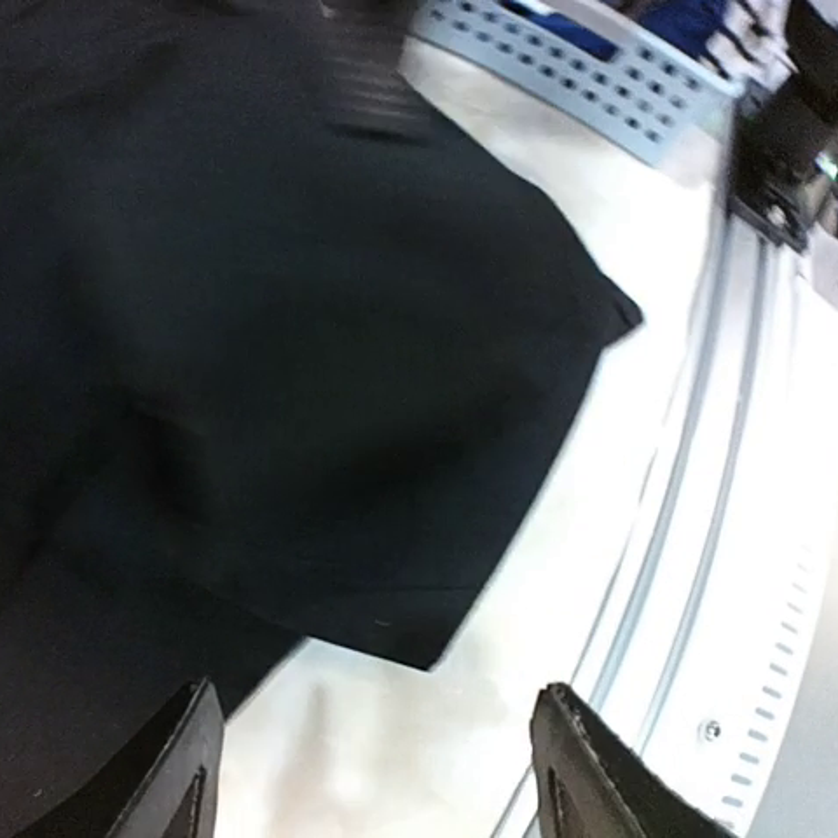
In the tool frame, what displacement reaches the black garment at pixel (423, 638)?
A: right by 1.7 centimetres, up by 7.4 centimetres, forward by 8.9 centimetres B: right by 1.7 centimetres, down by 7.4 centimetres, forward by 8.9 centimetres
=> B
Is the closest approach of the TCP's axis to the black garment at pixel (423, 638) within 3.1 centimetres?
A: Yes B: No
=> B
